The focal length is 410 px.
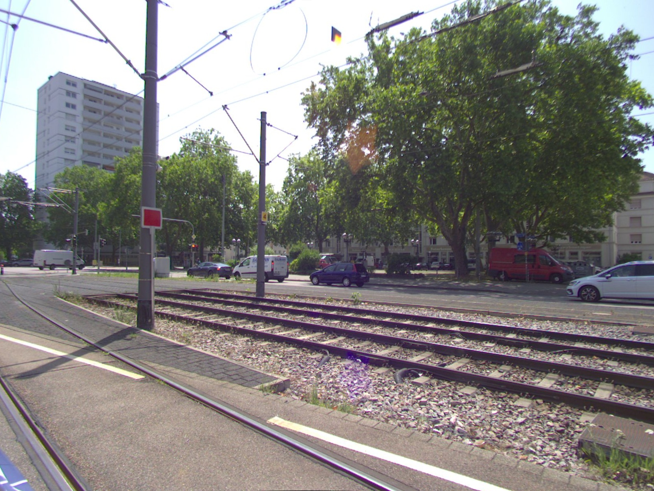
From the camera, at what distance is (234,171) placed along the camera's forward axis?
2873 inches

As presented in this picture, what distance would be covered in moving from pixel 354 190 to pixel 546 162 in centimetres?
1568

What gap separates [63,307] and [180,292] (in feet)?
23.2

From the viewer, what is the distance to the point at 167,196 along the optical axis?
5700 cm

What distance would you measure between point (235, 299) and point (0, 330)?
8527 mm

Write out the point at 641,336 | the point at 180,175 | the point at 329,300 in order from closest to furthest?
the point at 641,336, the point at 329,300, the point at 180,175

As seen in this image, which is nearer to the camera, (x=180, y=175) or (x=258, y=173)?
(x=258, y=173)

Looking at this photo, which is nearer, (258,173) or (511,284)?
(258,173)

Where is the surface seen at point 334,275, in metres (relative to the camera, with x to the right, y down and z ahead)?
(0.44, 1.84, 25.19)

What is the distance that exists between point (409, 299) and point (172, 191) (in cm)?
4605

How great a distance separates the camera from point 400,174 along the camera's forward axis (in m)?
28.9

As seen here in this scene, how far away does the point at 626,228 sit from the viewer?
74.9 m

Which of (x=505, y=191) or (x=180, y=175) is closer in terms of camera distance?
(x=505, y=191)

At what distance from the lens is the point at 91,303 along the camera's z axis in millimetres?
13575

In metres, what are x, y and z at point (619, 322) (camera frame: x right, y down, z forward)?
(6.97, 1.78, 10.07)

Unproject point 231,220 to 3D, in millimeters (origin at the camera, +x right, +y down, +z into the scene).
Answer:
(-16036, -4123, 67751)

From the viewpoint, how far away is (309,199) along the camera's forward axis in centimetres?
7430

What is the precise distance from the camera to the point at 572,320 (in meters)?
10.6

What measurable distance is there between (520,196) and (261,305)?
31.0m

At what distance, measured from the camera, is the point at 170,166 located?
2362 inches

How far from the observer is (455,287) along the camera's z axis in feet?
82.9

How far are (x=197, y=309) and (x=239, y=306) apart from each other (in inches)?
61.1

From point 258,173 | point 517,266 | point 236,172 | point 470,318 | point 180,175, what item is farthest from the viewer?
point 236,172
